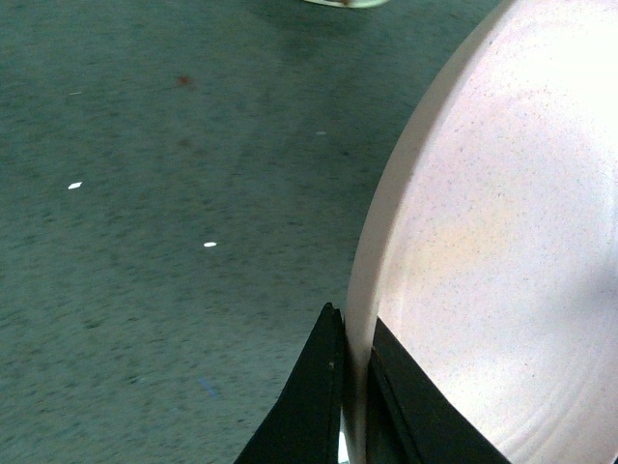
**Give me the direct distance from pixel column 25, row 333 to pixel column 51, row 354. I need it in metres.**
About 0.017 m

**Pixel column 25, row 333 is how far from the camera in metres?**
About 0.208 m

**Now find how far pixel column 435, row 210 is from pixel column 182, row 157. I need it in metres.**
About 0.189 m

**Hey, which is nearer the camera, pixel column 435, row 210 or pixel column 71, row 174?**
Pixel column 435, row 210

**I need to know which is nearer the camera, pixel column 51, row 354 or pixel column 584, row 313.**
Pixel column 584, row 313

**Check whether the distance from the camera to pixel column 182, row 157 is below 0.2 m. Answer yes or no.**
No

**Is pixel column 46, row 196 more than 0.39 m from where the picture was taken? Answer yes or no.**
No

